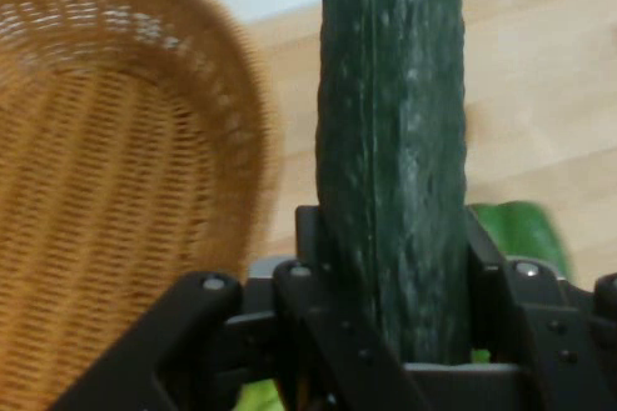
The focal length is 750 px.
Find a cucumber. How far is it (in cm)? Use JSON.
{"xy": [392, 123], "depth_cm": 14.7}
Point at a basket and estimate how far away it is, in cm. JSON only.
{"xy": [70, 139], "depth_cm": 46.3}
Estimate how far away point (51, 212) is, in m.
0.45
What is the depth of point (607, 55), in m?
0.44
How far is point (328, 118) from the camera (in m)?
0.16
